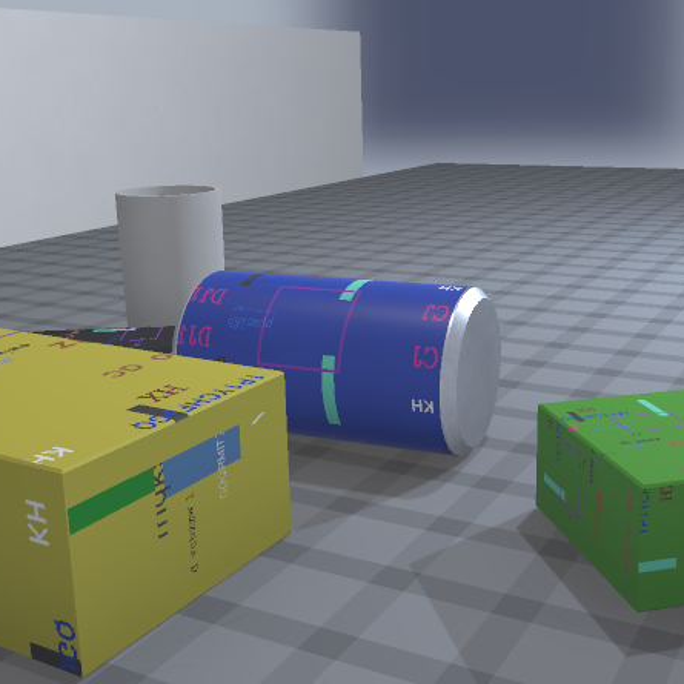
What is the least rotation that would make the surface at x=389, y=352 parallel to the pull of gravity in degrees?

24°

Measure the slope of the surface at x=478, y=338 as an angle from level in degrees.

90°

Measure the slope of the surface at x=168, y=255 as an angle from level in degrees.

89°

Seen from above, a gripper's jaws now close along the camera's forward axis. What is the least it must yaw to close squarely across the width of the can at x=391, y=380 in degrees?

25°

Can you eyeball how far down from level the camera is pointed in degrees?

15°

